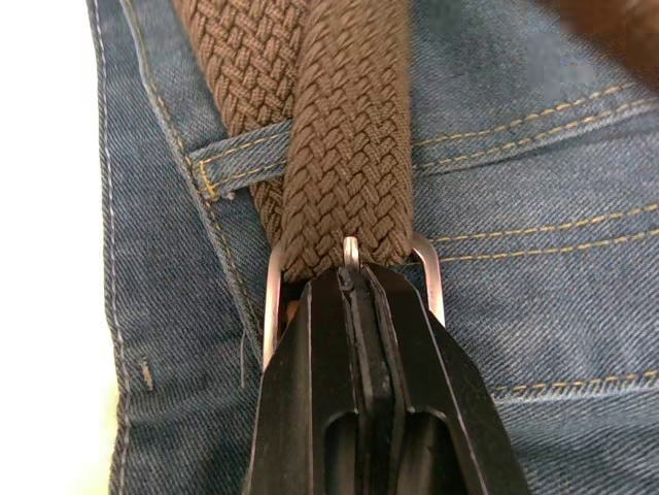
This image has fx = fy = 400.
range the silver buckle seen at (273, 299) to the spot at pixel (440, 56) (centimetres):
8.1
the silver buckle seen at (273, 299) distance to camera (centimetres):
8.9
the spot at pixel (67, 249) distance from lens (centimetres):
10.8
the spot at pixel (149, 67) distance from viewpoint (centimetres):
11.8
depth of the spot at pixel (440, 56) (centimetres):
11.2
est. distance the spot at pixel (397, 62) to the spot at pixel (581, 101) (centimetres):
4.8
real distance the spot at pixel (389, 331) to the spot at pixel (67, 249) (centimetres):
9.1
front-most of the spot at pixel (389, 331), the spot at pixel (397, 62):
spot at pixel (389, 331)
